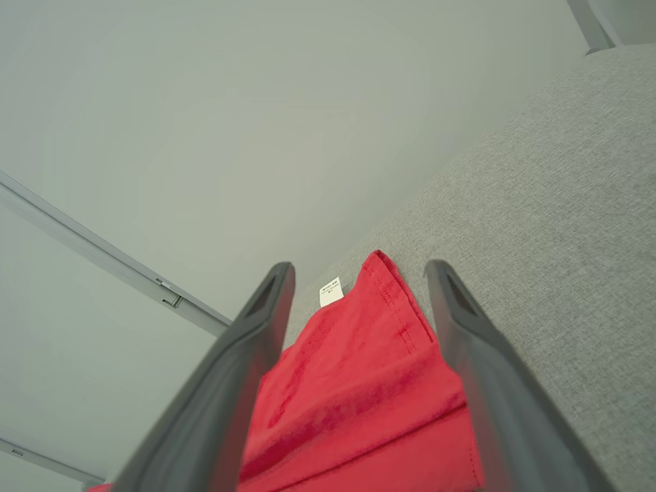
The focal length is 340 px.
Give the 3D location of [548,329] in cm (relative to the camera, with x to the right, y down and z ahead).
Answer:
(11.0, 4.2, 16.1)

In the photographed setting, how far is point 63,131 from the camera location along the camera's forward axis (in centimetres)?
62.1

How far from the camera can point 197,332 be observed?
838 millimetres

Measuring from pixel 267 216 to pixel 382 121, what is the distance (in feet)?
0.936

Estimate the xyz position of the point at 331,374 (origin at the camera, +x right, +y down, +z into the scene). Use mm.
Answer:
(3, 97, 253)

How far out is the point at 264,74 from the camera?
21.78 inches

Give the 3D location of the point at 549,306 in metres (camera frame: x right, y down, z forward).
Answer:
(0.115, 0.031, 0.168)

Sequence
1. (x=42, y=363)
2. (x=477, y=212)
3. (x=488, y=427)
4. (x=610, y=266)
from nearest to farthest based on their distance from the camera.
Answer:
(x=488, y=427) → (x=610, y=266) → (x=477, y=212) → (x=42, y=363)

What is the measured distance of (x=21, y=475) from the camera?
3.516ft

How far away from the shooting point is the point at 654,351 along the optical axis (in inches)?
4.89

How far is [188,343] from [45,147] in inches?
19.98

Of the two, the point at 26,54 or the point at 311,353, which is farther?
the point at 26,54

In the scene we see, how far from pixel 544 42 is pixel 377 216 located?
39.1 centimetres

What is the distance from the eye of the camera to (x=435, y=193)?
1.086ft

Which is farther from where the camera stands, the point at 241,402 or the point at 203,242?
the point at 203,242

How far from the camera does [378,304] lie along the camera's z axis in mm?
265

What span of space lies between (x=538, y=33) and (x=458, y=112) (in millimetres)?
159

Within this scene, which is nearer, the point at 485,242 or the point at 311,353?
the point at 485,242

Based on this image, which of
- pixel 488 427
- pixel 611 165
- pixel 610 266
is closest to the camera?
pixel 488 427

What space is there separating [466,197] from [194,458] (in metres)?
0.278

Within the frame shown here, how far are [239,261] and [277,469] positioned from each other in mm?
557

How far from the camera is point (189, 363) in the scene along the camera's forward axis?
886 millimetres

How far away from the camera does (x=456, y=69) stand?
524mm
